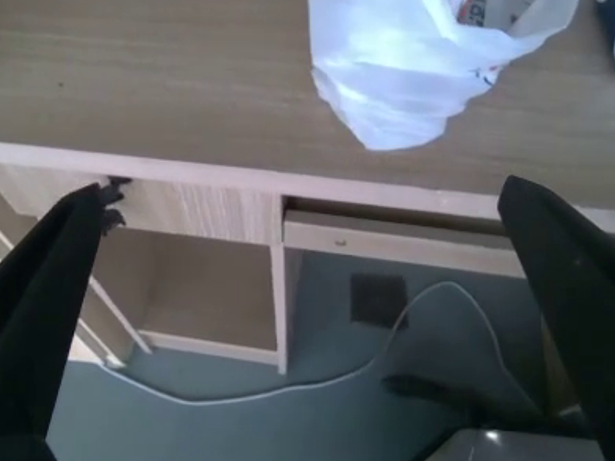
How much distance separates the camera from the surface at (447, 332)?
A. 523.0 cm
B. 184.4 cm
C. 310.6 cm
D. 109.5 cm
D.

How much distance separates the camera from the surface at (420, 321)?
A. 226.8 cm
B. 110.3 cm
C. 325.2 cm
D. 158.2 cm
B.

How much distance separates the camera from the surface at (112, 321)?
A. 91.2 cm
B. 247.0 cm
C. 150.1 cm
A.

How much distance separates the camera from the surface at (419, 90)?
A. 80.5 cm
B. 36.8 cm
B.

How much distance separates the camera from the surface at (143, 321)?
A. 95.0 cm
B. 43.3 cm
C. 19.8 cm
A.

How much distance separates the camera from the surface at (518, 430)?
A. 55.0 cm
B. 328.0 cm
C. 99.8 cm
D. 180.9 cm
C.

